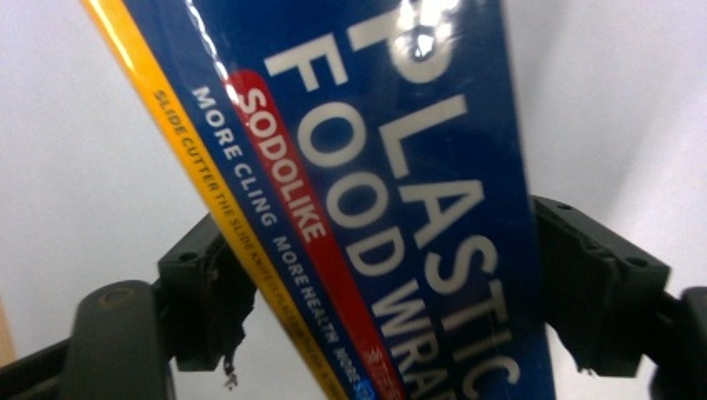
Operator: depth of the box at pixel x=376, y=167
Robot: 5.8 cm
Operator: dist point x=335, y=250 to the box at pixel x=376, y=167?
Robot: 1.6 cm
Operator: Which is at a greater distance from the camera, point x=99, y=139 or point x=100, y=367?
Robot: point x=99, y=139
Operator: Is it the case that point x=422, y=174 is closer to the camera than point x=262, y=317?
Robot: yes
Operator: How far is point x=99, y=139 located from point x=100, y=367?
Robot: 7.9 cm
Operator: dist point x=616, y=245 to point x=262, y=317?
Robot: 11.5 cm
Operator: Could you check if point x=577, y=99 is closer to the camera than 8 cm?
Robot: no
Operator: Where along the depth axis is point x=616, y=245, counting from the camera?
Robot: 6.6 cm
